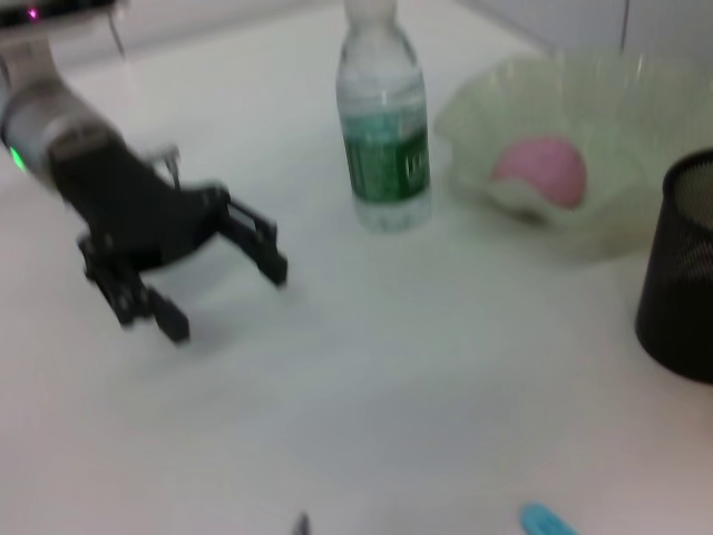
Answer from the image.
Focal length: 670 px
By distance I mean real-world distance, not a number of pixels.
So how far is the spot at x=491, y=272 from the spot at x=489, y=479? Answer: 15.6 cm
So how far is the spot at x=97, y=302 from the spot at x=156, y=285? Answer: 4.1 cm
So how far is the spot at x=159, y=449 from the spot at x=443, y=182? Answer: 29.6 cm
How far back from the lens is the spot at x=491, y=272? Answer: 45.6 cm
